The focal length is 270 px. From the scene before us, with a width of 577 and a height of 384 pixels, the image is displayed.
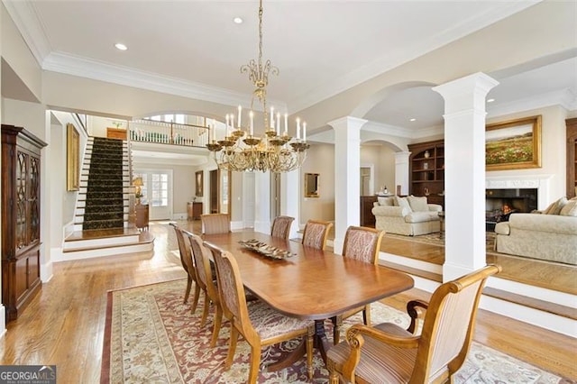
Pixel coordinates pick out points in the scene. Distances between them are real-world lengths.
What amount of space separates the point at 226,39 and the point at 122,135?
887 centimetres

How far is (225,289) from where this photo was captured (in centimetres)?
177

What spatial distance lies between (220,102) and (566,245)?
17.9ft

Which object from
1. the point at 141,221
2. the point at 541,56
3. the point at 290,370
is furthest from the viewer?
the point at 141,221

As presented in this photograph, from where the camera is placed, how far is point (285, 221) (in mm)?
3436

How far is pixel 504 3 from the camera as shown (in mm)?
2549

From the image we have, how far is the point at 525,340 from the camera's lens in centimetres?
226

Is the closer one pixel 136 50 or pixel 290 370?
pixel 290 370

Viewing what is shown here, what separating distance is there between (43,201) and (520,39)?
5.76 meters

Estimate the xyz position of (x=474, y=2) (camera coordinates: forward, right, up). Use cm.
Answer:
(258, 177, 181)

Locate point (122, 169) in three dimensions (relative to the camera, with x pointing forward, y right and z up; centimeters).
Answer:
(777, -476, 63)

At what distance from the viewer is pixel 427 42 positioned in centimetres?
321

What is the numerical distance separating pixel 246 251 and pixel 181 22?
251 centimetres

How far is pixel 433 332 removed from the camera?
3.42 feet

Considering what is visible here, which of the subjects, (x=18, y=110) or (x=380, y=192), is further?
(x=380, y=192)

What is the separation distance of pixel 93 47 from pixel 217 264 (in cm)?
343

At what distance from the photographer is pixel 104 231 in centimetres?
609

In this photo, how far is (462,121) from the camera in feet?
9.66

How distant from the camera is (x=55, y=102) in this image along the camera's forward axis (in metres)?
3.62

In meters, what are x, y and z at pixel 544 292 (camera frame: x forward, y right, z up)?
(2.65, 2.50, -0.98)

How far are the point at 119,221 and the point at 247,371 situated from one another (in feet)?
20.1

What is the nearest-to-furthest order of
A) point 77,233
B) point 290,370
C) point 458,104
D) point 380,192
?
point 290,370, point 458,104, point 77,233, point 380,192

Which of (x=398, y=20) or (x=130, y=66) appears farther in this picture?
(x=130, y=66)
